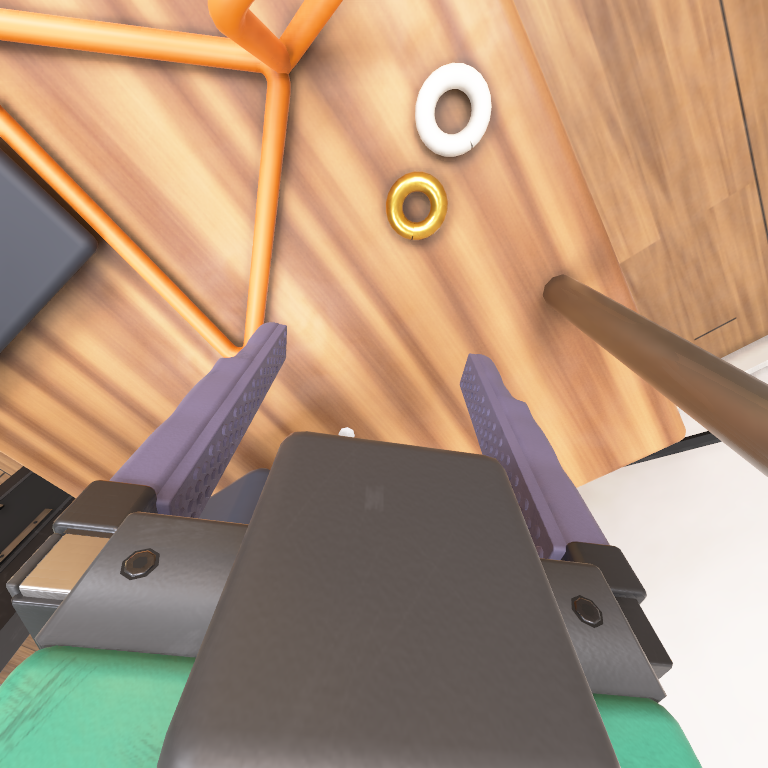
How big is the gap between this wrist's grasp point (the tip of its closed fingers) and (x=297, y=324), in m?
0.160

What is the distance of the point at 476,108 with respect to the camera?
22.9 cm

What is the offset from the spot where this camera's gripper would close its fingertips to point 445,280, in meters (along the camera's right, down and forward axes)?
(0.052, -0.069, 0.123)

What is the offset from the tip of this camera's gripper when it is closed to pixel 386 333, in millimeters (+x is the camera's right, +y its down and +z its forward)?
(5, -30, 145)

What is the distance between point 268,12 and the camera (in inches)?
8.42

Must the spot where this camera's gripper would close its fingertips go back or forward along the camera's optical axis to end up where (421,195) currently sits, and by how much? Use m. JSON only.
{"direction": "forward", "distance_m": 0.093}

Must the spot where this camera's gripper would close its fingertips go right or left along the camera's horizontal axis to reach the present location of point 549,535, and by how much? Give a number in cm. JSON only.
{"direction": "right", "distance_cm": 4.1}

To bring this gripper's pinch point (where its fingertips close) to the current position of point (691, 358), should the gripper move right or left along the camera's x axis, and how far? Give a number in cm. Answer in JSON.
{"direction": "right", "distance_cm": 13.8}

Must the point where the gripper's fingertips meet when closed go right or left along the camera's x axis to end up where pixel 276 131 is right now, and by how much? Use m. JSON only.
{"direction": "left", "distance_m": 0.065}

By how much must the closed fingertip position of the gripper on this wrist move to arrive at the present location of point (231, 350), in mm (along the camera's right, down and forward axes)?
(-123, -15, 139)

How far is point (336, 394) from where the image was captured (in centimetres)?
34.2

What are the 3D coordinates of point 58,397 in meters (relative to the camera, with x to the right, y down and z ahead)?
(-0.301, 0.012, 0.342)

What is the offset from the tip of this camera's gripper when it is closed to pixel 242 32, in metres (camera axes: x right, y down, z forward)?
(-0.056, -0.135, -0.013)

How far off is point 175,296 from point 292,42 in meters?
0.182

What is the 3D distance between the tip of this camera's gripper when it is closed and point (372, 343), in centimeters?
15.1

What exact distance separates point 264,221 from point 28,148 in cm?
14.9

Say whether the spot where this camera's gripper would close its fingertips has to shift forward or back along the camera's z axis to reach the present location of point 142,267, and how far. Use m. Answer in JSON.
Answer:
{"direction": "forward", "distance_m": 0.103}

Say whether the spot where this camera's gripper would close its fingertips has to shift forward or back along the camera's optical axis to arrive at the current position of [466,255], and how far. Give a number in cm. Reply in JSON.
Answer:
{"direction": "forward", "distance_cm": 11.4}

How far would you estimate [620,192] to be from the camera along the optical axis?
0.957 meters
